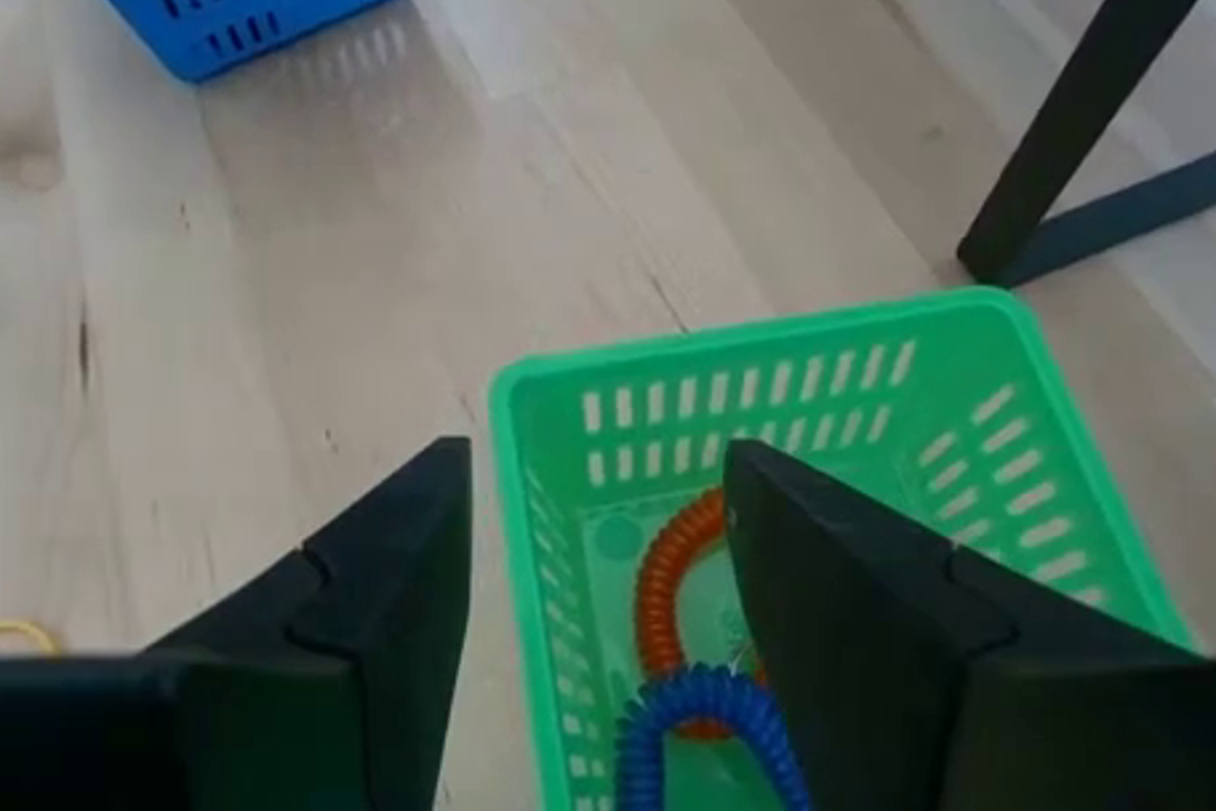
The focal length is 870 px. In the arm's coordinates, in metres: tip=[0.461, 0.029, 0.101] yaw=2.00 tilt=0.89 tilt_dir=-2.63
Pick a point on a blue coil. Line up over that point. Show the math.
Blue coil: pixel (700, 692)
Spot straight below the gripper: (616, 639)
Offset right in the picture ≈ 0.016 m
Offset up in the picture ≈ -0.015 m
Picture right, in the arm's axes = (cos(yaw), sin(yaw)) = (cos(2.00), sin(2.00)) = (-0.416, 0.909)
Picture up, in the arm's axes = (-sin(yaw), cos(yaw)) = (-0.909, -0.416)
Move = offset right × picture right + offset up × picture up = 0.016 × (-0.416, 0.909) + (-0.015) × (-0.909, -0.416) = (0.007, 0.021) m
New position = tip + move = (0.461, 0.029) + (0.007, 0.021) = (0.468, 0.050) m
Distance to move = √(0.007² + 0.021²) = 0.022 m
Lined up before moving (within 0.02 m)? 0.022 ≥ 0.02, so no
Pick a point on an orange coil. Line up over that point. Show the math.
Orange coil: pixel (686, 537)
Spot straight below the gripper: (616, 639)
Offset right in the picture ≈ 0.018 m
Offset up in the picture ≈ 0.022 m
Picture right, in the arm's axes = (cos(yaw), sin(yaw)) = (cos(2.00), sin(2.00)) = (-0.416, 0.909)
Picture up, in the arm's axes = (-sin(yaw), cos(yaw)) = (-0.909, -0.416)
Move = offset right × picture right + offset up × picture up = 0.018 × (-0.416, 0.909) + 0.022 × (-0.909, -0.416) = (-0.027, 0.007) m
New position = tip + move = (0.461, 0.029) + (-0.027, 0.007) = (0.434, 0.036) m
Distance to move = √((-0.027)² + 0.007²) = 0.028 m
Lined up before moving (within 0.02 m)? 0.028 ≥ 0.02, so no
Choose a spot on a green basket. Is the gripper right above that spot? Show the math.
Green basket: pixel (908, 390)
Spot straight below the gripper: (616, 639)
Offset right in the picture ≈ 0.069 m
Offset up in the picture ≈ 0.048 m
Picture right, in the arm's axes = (cos(yaw), sin(yaw)) = (cos(2.00), sin(2.00)) = (-0.416, 0.909)
Picture up, in the arm's axes = (-sin(yaw), cos(yaw)) = (-0.909, -0.416)
Move = offset right × picture right + offset up × picture up = 0.069 × (-0.416, 0.909) + 0.048 × (-0.909, -0.416) = (-0.072, 0.043) m
New position = tip + move = (0.461, 0.029) + (-0.072, 0.043) = (0.389, 0.072) m
Distance to move = √((-0.072)² + 0.043²) = 0.084 m
Lined up (within 0.02 m)? 0.084 ≥ 0.02, so no
